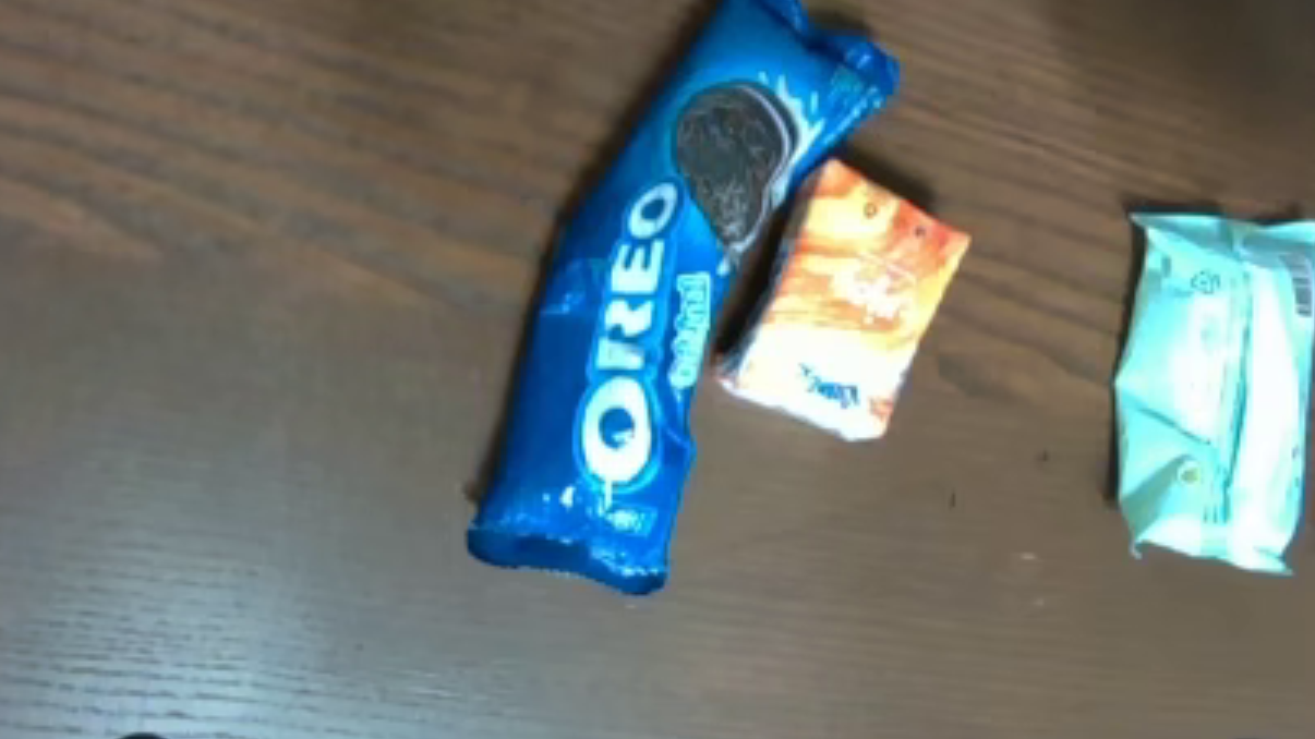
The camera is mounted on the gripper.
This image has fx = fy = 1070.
Any idea how wide the orange packet at <868, 256> is? Answer in m. Leave out the unit.

0.048

From this photo, how wide is the mint-green packet at <1218, 361>? Answer in m. Leave out the unit.

0.065

What's the span of the mint-green packet at <1218, 361> along its longest direction? Answer in m. Leave out the unit.

0.116

What length does the orange packet at <868, 256> have? Answer in m. Leave out the unit.

0.071

